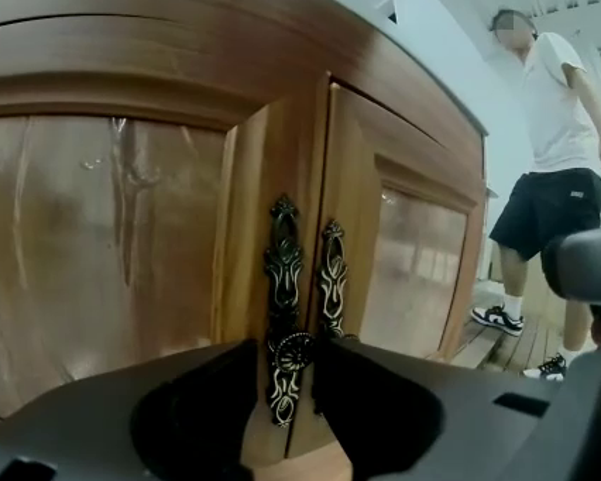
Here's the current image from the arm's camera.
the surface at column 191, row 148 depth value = 8.3 cm
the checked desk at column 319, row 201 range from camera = can't see any checked desk
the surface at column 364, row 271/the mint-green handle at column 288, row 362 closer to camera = no mint-green handle in this image
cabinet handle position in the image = column 281, row 271
